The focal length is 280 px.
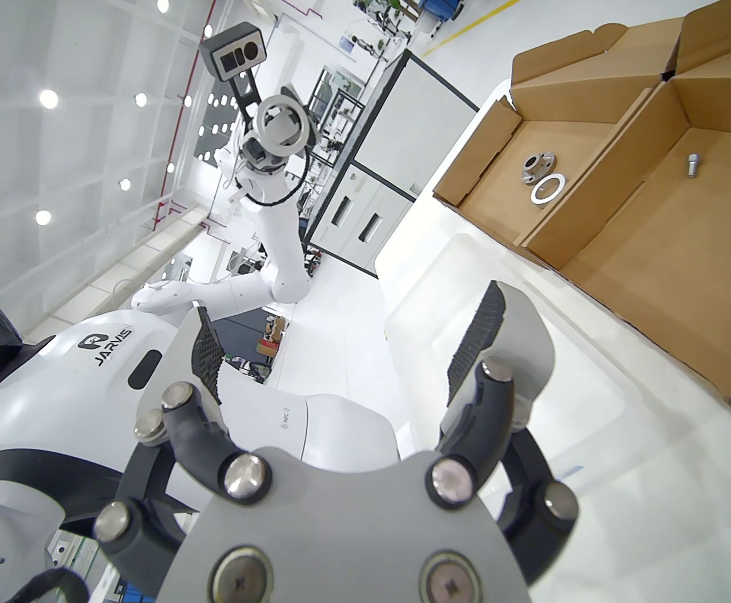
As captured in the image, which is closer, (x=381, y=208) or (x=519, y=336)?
(x=519, y=336)

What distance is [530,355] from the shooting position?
7.7 cm

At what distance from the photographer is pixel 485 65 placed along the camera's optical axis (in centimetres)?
234.1

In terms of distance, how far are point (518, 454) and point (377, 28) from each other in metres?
6.647

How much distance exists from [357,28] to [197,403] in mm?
6823

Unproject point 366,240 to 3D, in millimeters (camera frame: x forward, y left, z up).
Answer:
(1081, -63, 204)

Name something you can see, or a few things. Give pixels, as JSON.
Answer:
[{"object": "held collar ring", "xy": [279, 124]}]

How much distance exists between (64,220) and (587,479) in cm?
632.8

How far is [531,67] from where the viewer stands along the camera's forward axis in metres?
0.468

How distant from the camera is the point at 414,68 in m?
0.838

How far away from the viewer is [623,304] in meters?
0.249

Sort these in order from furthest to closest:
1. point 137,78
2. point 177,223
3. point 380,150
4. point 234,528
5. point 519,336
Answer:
point 177,223, point 137,78, point 380,150, point 519,336, point 234,528

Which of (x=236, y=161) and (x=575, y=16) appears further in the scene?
(x=575, y=16)

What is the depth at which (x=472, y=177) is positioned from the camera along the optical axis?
56.0cm

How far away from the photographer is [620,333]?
245 millimetres

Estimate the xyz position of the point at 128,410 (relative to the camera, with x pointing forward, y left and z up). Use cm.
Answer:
(33.4, 27.6, -14.8)

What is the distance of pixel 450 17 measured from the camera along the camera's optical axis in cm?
371.8

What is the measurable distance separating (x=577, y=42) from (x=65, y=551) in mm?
5174
